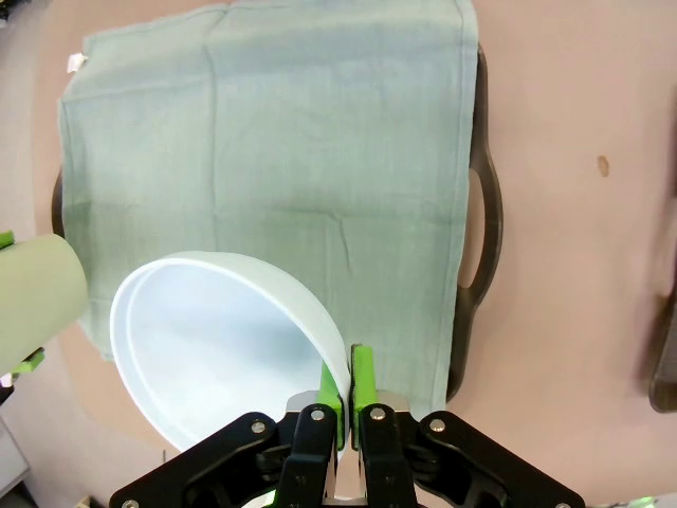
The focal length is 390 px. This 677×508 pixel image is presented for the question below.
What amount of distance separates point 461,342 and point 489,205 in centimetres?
10.7

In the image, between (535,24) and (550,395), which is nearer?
(535,24)

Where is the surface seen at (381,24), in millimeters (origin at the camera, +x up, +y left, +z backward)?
(168, -36, -232)

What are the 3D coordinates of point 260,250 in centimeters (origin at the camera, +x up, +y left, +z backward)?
(1.3, 5.8, -32.1)

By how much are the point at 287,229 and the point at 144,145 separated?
170 mm

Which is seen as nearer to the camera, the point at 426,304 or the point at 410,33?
the point at 410,33

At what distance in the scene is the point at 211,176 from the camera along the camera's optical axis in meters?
0.317

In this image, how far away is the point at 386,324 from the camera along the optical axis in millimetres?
298

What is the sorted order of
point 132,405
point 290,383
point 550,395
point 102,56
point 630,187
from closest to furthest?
point 290,383 → point 630,187 → point 550,395 → point 102,56 → point 132,405

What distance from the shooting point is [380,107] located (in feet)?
0.846

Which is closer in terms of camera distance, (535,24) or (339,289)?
(535,24)

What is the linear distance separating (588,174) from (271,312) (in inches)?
8.95

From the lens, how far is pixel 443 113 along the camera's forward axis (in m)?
0.245

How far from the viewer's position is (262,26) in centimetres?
26.6

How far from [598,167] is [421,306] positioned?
0.550 feet

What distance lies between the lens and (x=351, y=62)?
9.93 inches

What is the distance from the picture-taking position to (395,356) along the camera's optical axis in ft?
0.987

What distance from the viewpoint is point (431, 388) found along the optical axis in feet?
0.960

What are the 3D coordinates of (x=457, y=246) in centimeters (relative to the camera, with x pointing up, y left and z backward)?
(1.4, -9.2, -26.7)

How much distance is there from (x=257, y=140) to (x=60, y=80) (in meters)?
0.321

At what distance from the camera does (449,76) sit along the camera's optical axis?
0.772 feet

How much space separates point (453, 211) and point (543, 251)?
0.237 feet

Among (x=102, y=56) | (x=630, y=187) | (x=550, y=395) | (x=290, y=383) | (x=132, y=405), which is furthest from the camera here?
(x=132, y=405)
